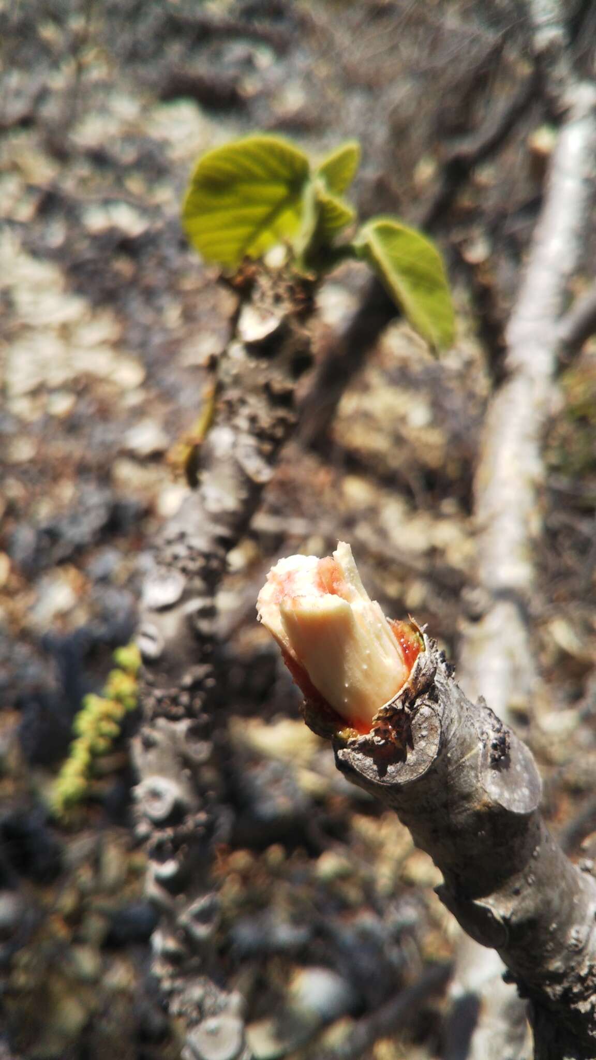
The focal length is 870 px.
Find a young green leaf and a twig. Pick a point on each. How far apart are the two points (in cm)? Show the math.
Young green leaf: at (245, 199), depth: about 18.4 cm
Twig: at (193, 664), depth: about 17.4 cm
Gap across the image: about 9.7 cm
Depth gap = 18.4 - 17.4 = 1.0 cm
Total distance = sqrt(gap across the image^2 + depth gap^2) = sqrt(9.7^2 + 1.0^2) = 9.8 cm
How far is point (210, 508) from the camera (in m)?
0.180
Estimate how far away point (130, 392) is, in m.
0.275
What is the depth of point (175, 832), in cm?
16.4
